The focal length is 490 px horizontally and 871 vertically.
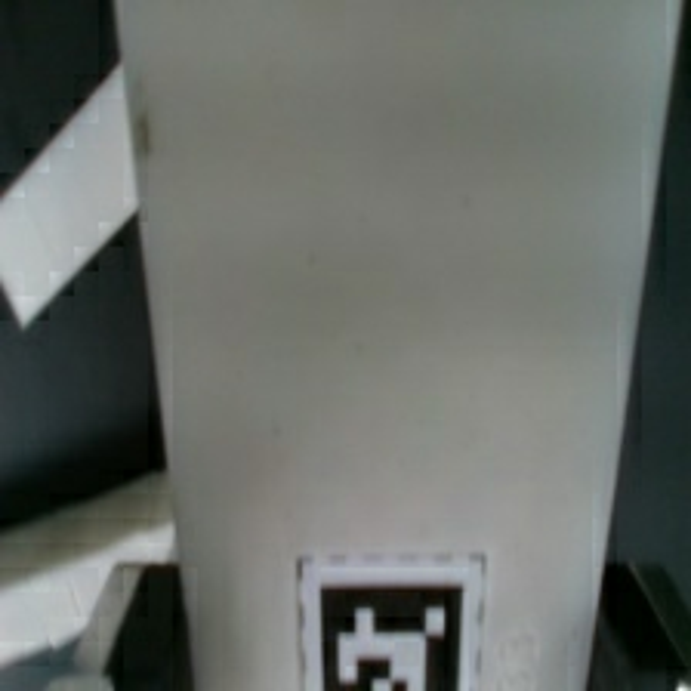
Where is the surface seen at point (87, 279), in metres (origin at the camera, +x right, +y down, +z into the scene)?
(-0.119, -0.016, 0.222)

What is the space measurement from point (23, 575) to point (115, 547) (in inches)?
1.73

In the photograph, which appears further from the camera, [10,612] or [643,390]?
[643,390]

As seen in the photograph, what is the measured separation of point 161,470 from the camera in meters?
0.244

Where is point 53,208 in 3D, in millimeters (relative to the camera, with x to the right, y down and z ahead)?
(-127, -32, 209)

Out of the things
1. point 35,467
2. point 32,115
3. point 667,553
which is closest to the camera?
point 32,115

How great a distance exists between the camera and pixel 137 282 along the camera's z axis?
225mm

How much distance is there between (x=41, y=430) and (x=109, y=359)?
39 millimetres

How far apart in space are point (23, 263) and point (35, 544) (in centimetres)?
7.7

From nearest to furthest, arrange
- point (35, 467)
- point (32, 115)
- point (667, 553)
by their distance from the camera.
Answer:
point (32, 115) → point (35, 467) → point (667, 553)

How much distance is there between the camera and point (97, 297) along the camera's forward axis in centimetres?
22.5

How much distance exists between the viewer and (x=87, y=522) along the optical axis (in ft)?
0.769

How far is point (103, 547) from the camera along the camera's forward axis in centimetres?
22.6

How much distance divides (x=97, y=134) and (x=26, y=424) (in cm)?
9.1

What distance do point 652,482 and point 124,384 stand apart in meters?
0.293

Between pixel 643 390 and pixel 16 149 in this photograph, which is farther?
pixel 643 390

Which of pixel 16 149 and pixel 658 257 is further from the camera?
pixel 658 257

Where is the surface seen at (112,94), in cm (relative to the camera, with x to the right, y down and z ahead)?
(-9.8, -5.7, 20.2)

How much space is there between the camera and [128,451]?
24.2cm

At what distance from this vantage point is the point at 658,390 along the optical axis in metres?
0.274

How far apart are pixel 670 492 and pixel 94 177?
323 millimetres

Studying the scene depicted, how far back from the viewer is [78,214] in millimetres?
211

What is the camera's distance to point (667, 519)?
29.5cm
